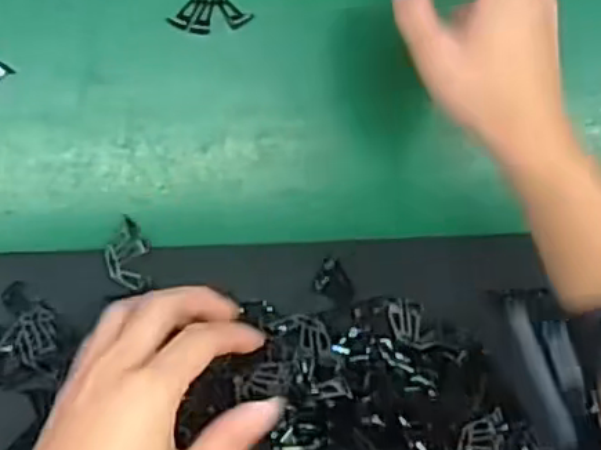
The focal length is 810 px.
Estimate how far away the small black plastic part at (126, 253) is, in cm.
49.1
